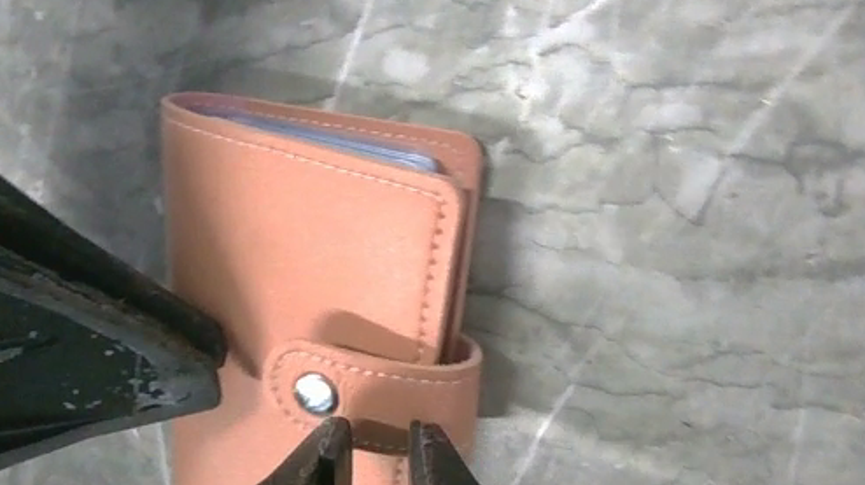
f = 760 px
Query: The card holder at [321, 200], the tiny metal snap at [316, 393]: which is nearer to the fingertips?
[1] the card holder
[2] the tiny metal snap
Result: [2] the tiny metal snap
